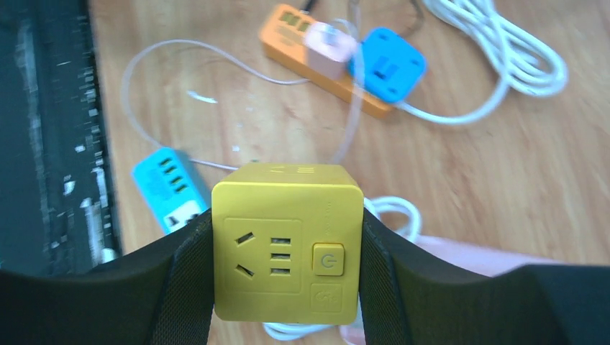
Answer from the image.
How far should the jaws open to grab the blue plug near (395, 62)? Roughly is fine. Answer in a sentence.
The real width of the blue plug near (395, 62) is roughly 6 cm.
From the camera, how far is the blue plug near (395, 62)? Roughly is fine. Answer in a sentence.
The blue plug near (395, 62) has a depth from the camera of 30 cm.
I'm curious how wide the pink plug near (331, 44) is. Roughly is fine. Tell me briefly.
The pink plug near (331, 44) has a width of 4 cm.
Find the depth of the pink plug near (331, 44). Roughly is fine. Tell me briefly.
The depth of the pink plug near (331, 44) is 27 cm.
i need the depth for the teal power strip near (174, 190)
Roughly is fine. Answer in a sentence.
The depth of the teal power strip near (174, 190) is 30 cm.
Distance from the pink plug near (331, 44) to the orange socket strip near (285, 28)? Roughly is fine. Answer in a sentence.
The real-world distance between the orange socket strip near (285, 28) and the pink plug near (331, 44) is approximately 7 cm.
